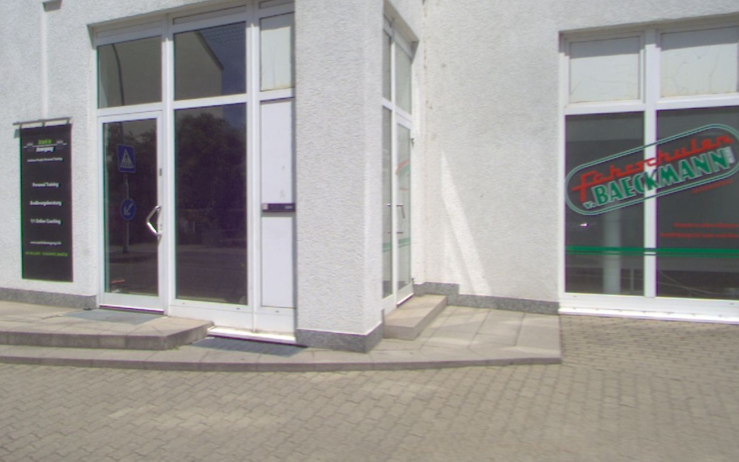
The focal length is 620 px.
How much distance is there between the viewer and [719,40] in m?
7.67

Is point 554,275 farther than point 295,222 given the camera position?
Yes

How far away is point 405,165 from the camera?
8.49 meters

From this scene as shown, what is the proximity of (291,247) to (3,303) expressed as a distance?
13.1ft

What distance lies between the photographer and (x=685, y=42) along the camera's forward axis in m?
7.75

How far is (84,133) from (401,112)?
397cm

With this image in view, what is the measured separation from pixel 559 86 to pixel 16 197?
6876 mm

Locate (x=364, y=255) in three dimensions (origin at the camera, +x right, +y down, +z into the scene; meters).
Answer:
(-0.07, 0.22, 5.69)

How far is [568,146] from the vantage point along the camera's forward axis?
8107mm

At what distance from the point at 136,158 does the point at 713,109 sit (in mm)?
11937

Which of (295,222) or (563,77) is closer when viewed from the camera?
(295,222)

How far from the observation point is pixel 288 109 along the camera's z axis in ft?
19.6

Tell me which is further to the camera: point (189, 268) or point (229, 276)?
point (189, 268)

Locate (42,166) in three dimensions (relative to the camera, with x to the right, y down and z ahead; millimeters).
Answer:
(-3958, -745, 7004)

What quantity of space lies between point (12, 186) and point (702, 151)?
8276 mm

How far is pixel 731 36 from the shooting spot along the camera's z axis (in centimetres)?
764

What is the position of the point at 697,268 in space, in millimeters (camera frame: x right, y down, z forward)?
(3718, 408, 7825)

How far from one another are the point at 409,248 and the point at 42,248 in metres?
4.62

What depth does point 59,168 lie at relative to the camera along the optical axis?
22.7ft

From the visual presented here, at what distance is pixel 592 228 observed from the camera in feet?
26.4

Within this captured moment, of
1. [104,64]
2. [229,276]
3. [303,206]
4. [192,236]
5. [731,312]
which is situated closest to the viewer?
[303,206]

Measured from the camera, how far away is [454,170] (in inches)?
329

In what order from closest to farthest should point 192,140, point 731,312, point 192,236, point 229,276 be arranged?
point 731,312 → point 229,276 → point 192,236 → point 192,140
